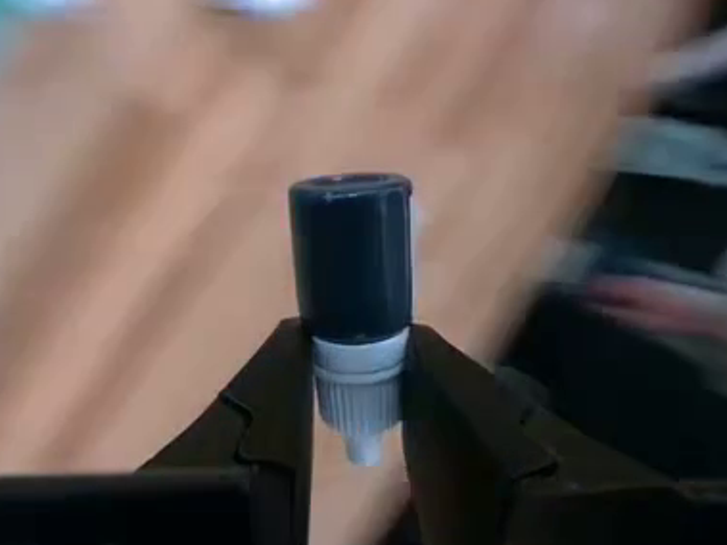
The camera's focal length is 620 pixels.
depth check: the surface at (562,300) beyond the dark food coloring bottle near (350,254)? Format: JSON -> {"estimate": true}
